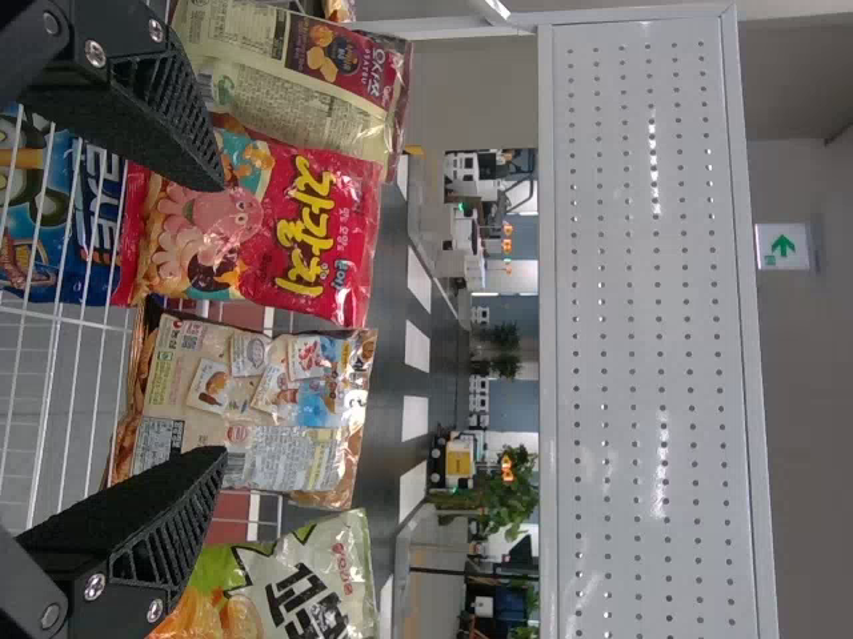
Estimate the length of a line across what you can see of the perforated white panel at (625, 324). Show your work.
Real size ≈ 18.7 cm
Opposite edges: (540, 327), (757, 320)
Size in the image = √((757 - 540)² + (327 - 320)²) = 217 px
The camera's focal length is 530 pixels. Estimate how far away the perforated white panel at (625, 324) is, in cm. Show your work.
Depth = focal length × real size / size in the image = 530 × 18.7 / 217 = 45.7 cm
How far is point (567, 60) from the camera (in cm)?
52.2
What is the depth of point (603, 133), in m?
0.50
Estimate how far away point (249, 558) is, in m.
0.46
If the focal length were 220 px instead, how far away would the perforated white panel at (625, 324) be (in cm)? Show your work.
Depth = focal length × real size / size in the image = 220 × 18.7 / 217 = 19.0 cm
